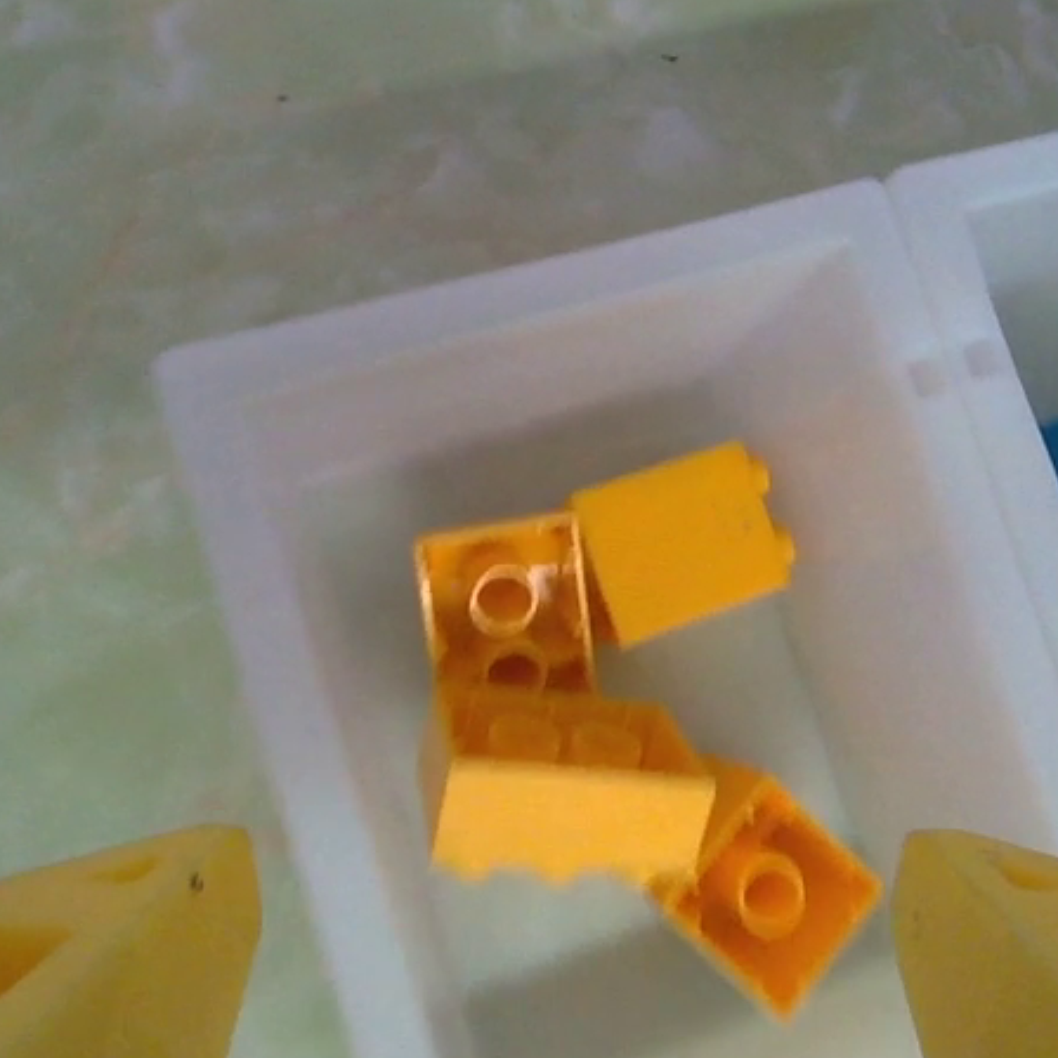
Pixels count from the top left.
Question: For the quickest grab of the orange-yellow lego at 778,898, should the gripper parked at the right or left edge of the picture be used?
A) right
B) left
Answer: A) right

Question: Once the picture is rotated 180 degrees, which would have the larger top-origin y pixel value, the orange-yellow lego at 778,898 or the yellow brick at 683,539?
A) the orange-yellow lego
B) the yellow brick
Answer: B) the yellow brick

